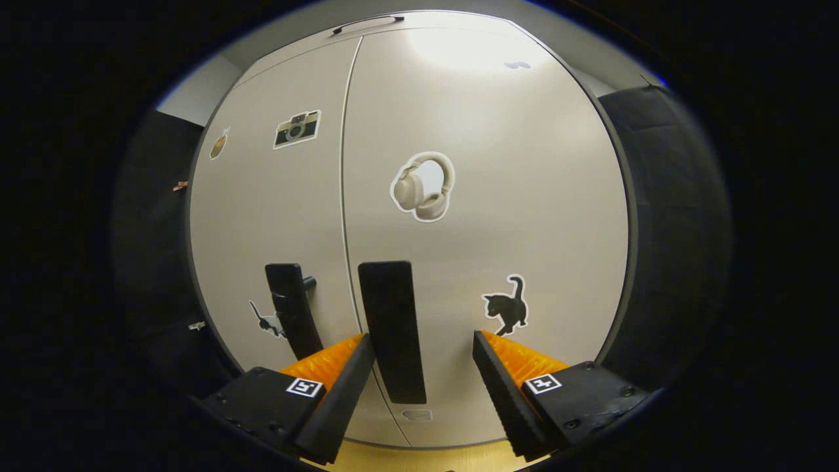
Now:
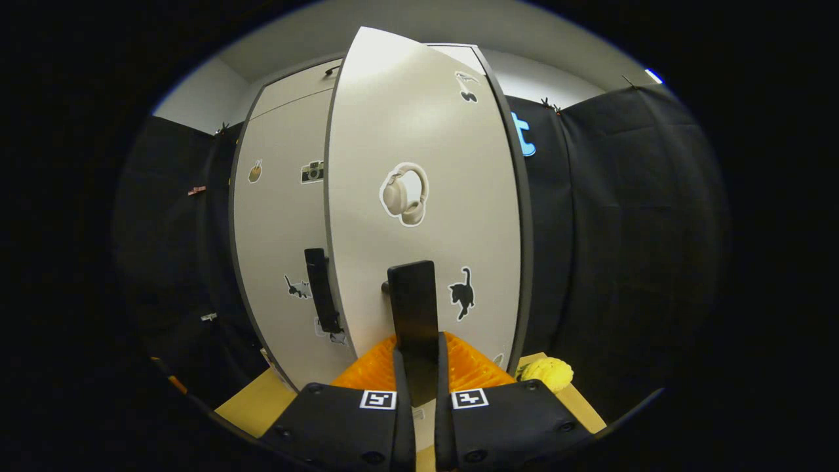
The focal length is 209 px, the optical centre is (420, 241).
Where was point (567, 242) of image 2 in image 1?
hidden
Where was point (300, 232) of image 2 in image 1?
[275, 222]
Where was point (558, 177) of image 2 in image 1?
hidden
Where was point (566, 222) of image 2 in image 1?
hidden
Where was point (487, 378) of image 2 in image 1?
on the gripper
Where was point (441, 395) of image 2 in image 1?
on the gripper
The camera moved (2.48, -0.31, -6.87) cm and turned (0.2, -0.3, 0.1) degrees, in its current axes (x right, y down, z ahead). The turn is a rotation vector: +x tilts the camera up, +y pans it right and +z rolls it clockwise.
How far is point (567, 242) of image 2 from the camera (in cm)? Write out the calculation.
Match in image 1: hidden, so can't triangulate
Depth by eye ≈ 52.9 cm
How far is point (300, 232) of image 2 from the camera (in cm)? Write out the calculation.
Match in image 1: (275, 222)
Lens distortion: too large to triangulate
Depth by eye ≈ 17.5 cm
